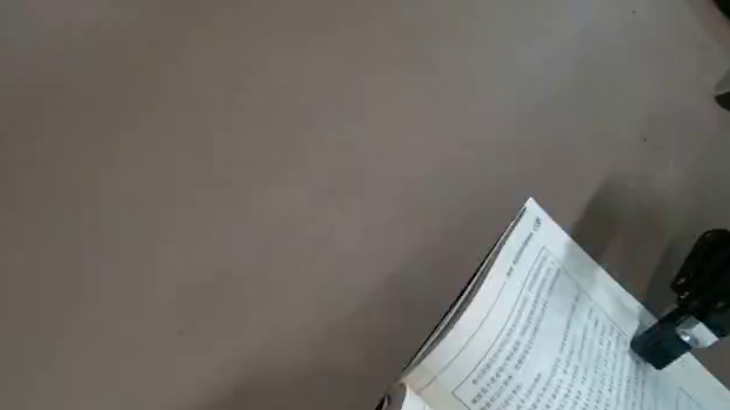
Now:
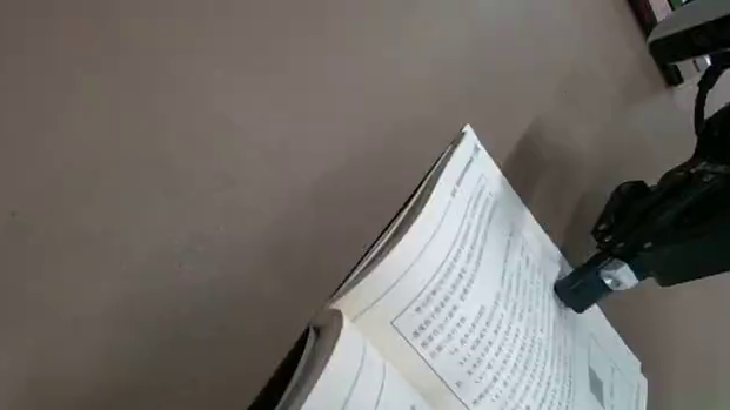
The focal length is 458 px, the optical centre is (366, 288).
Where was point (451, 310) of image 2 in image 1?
[507, 379]
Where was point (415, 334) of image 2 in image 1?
[474, 401]
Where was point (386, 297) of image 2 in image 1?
[445, 373]
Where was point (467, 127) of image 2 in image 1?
[529, 202]
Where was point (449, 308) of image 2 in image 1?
[504, 377]
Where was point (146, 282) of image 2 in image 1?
[263, 373]
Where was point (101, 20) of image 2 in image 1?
[230, 190]
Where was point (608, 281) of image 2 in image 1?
[686, 338]
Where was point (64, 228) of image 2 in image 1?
[210, 340]
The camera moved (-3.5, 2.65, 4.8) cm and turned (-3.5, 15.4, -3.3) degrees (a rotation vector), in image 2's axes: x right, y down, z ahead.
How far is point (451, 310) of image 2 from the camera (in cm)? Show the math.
Match in image 1: (507, 379)
Lens distortion: small
Corrected for the turn = (507, 379) rotated by (3.5, -15.4, 3.3) degrees = (375, 351)
Disparity in x = 375 - 451 = -76 px
Pixels from centre = 375 - 366 = 9 px
Depth = (focal length * move right - pixels from centre * move ahead) / disparity = (458 * (-3.5) - 9 * 4.8) / (-76) = (-1603 - 43.2) / (-76) = -1646.2 / (-76) = 21.7 cm
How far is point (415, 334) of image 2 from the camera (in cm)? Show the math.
Match in image 1: (474, 401)
Lens distortion: small
Corrected for the turn = (474, 401) rotated by (3.5, -15.4, 3.3) degrees = (343, 372)
Disparity in x = 343 - 415 = -72 px
Pixels from centre = 343 - 366 = -23 px
Depth = (focal length * move right - pixels from centre * move ahead) / disparity = (458 * (-3.5) - (-23) * 4.8) / (-72) = (-1603 - (-110.4)) / (-72) = -1492.6 / (-72) = 20.7 cm
